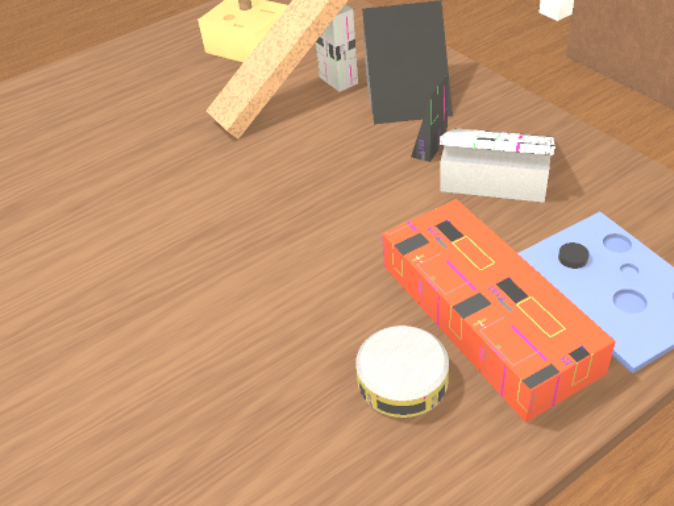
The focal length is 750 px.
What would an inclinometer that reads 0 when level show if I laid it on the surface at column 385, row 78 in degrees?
46
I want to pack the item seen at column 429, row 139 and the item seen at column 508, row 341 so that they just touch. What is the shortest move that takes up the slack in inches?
5.2
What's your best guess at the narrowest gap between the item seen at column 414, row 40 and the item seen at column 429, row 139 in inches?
1.3
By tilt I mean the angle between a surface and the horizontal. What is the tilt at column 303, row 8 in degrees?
34
